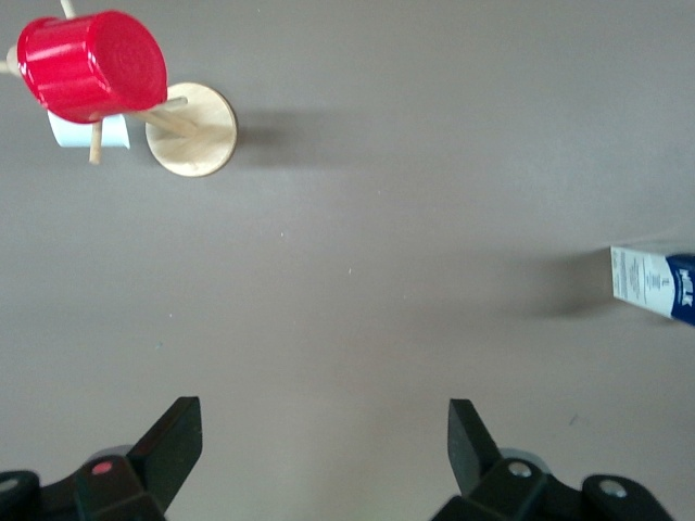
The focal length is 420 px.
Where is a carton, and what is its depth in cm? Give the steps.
Location: (658, 286)
Endpoints: (650, 311), (655, 253)
Size in the image = √((655 − 650)² + (311 − 253)²) = 58 px
Real size ≈ 7.1 cm
Depth = focal length × real size ÷ size in the image = 420 × 7.1 ÷ 58 = 51.4 cm
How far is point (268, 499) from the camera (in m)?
0.656
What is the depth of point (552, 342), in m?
0.598
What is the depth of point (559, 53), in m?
0.541
